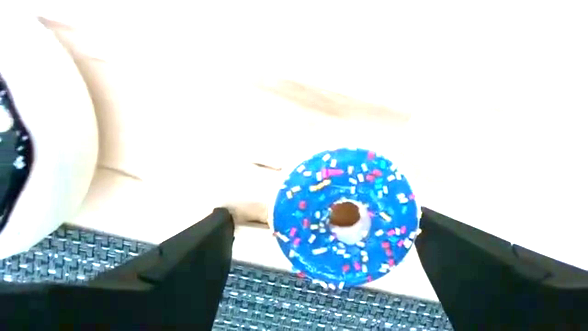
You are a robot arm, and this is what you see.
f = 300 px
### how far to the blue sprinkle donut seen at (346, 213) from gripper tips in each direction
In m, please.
right by 0.01; up by 0.01; back by 0.01

